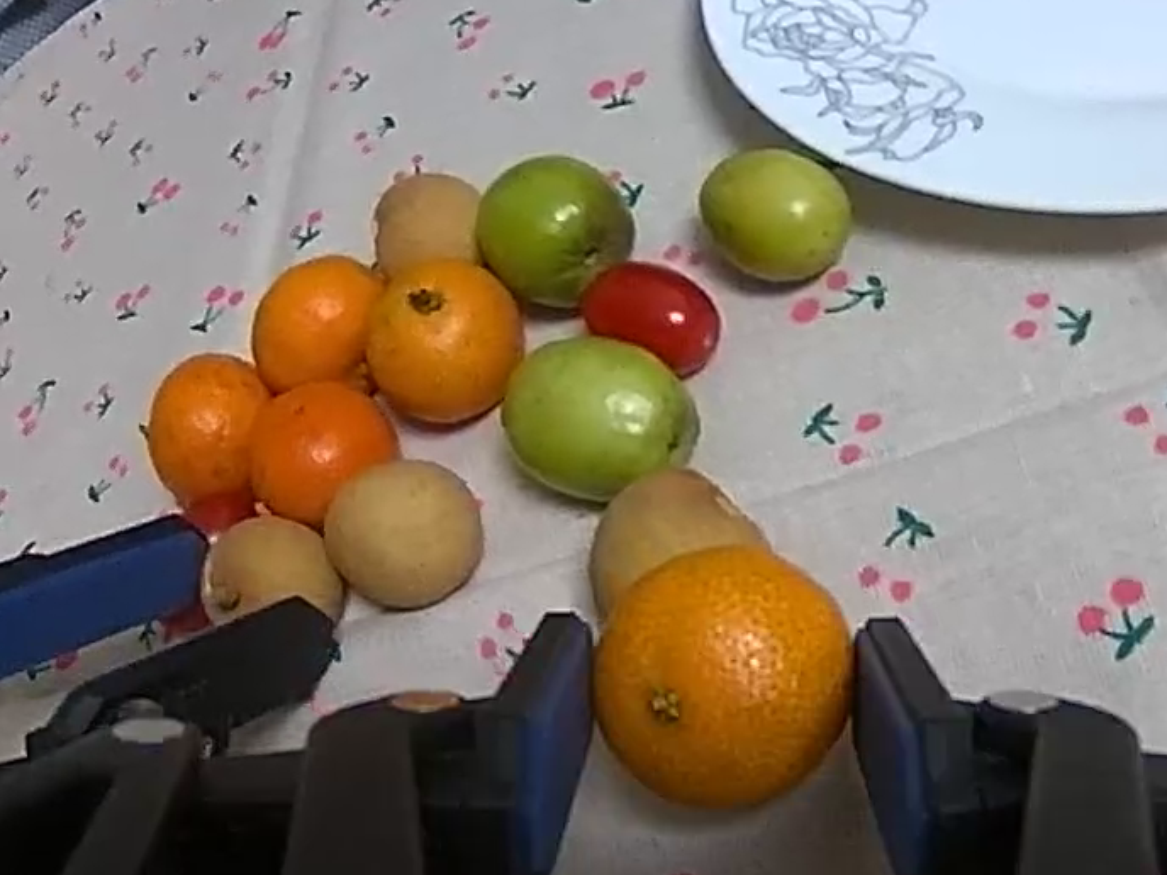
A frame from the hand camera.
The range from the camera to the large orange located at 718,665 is 13cm.
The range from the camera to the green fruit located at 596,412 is 21cm.
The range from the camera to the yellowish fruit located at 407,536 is 21cm.
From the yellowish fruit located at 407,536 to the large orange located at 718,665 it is 10cm.
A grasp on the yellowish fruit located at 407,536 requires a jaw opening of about 3cm.
